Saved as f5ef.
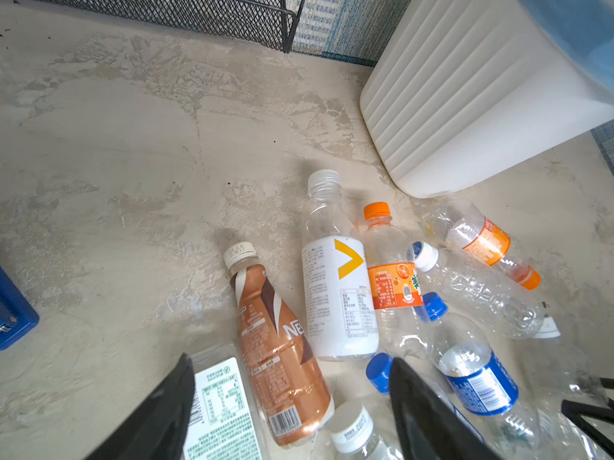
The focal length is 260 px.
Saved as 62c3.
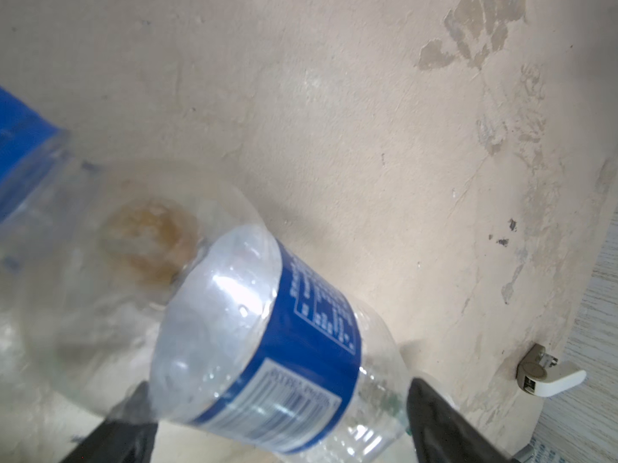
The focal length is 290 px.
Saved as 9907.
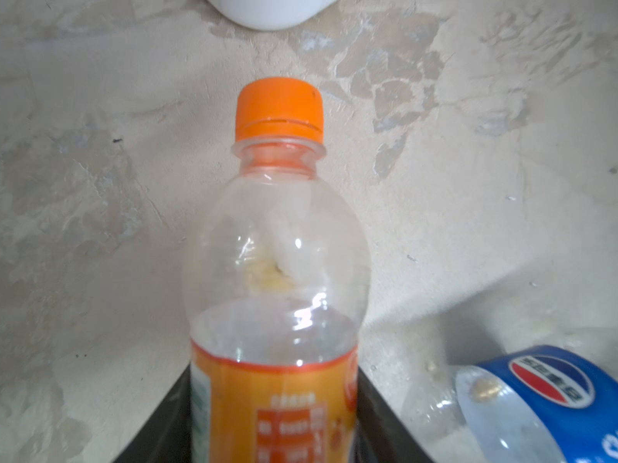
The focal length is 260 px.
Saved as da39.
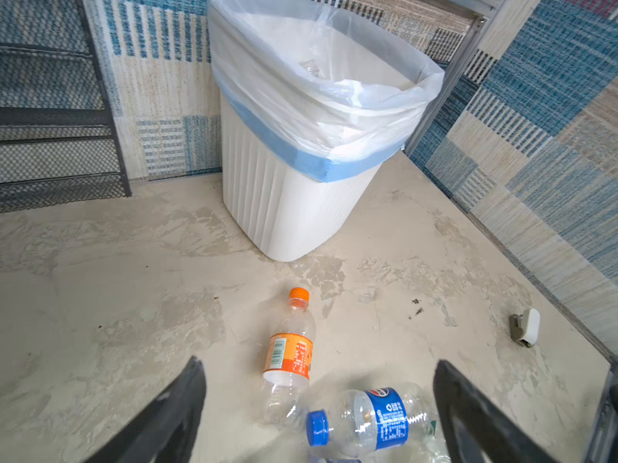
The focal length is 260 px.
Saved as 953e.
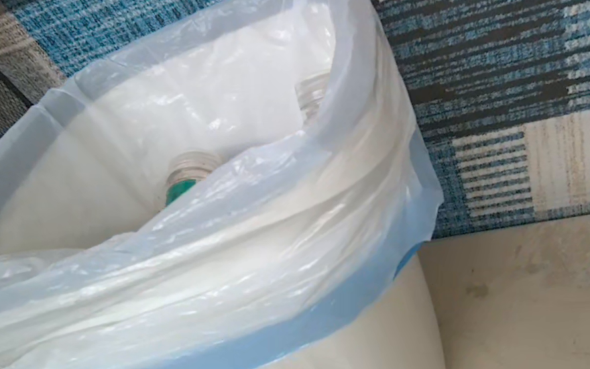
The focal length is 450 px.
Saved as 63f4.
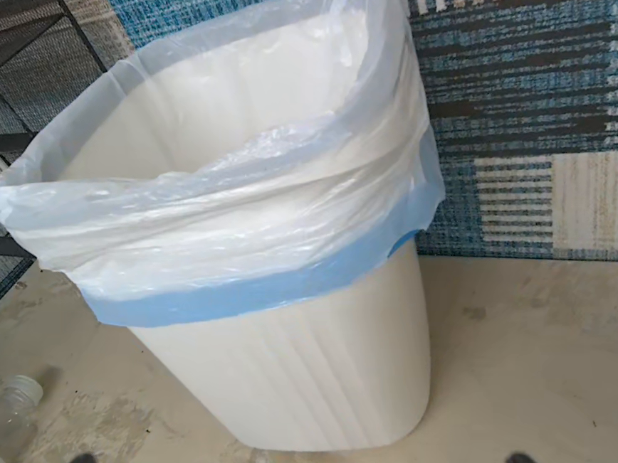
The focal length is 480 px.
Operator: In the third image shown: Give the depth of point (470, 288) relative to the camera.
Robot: Maybe 7.1in.
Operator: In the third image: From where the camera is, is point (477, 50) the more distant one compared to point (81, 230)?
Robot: yes
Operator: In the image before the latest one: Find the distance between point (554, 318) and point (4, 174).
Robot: Estimated: 16.6in.
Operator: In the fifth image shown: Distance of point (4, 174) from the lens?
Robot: Somewhere near 12.2in.
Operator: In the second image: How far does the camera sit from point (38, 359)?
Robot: I'd say 3.4in.
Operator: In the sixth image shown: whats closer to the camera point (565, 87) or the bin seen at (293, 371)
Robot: The bin seen at (293, 371) is closest.
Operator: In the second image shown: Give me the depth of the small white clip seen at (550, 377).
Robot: I'd say 14.6in.
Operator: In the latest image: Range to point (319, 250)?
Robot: It's roughly 9.5in from the lens.
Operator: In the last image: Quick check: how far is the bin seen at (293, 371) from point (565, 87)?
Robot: They're about 12.3in apart.
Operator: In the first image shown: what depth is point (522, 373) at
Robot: Looks like 14.3in.
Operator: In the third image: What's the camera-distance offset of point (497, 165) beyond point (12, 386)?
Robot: 2.7in more distance.
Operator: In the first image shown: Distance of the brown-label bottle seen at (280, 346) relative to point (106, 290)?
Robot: Roughly 6.7in in a straight line.
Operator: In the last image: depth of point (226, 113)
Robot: 17.5in or so.
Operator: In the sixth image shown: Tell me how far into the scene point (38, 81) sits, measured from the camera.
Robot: 24.7in or so.
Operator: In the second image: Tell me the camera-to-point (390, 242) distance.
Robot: 7.1in.
